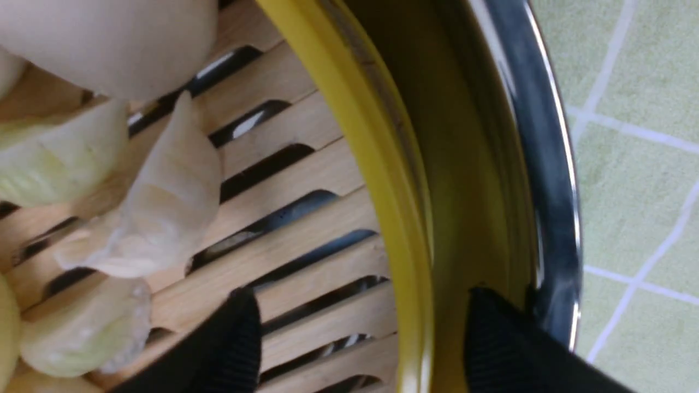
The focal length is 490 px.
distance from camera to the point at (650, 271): 154 mm
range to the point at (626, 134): 139 mm
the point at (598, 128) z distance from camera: 139 mm
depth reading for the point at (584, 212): 148 mm
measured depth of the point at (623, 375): 167 mm
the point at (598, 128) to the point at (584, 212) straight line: 25 mm
